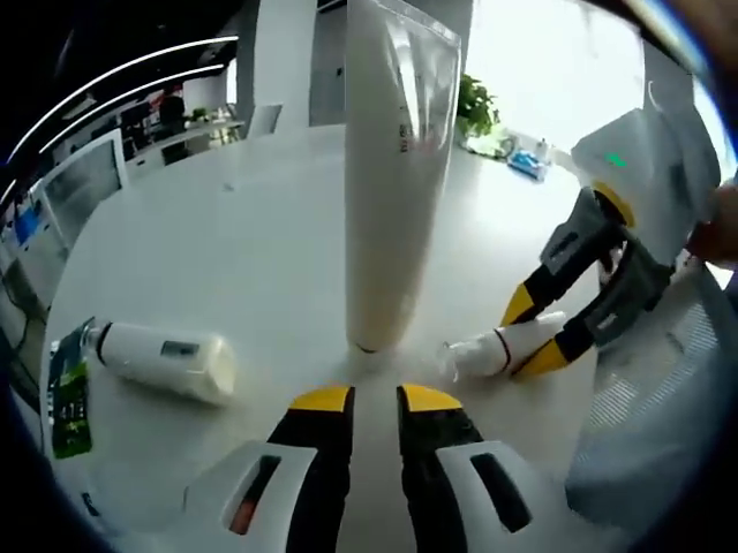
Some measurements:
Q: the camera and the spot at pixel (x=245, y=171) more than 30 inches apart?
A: No
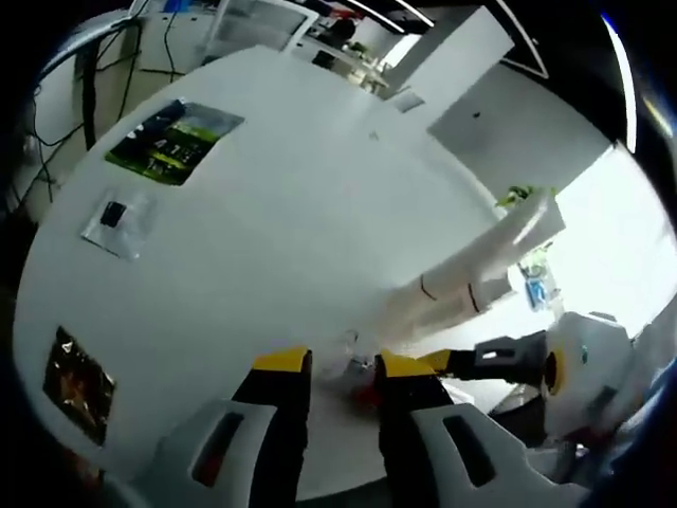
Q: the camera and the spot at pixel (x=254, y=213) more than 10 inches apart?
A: No
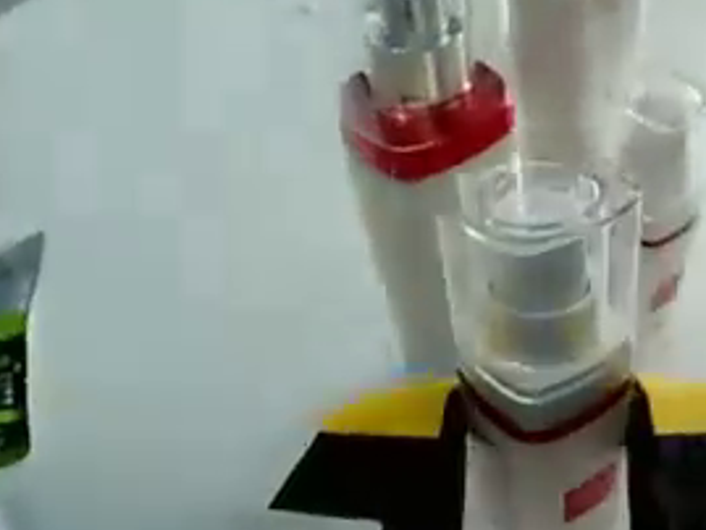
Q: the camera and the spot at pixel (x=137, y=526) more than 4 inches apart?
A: Yes
